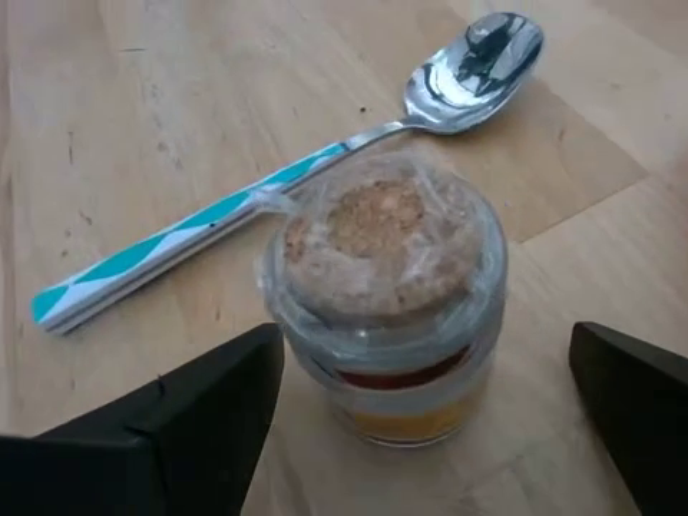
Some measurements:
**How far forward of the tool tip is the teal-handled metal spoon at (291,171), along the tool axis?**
5.0 centimetres ahead.

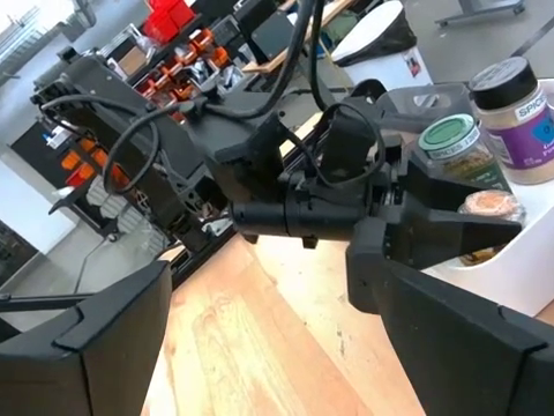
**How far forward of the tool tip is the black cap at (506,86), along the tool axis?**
22.3 centimetres ahead.

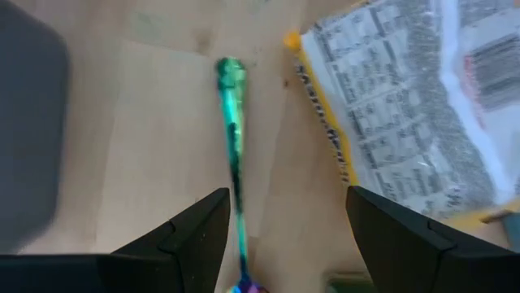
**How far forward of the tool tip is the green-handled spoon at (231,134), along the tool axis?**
4.5 centimetres ahead.

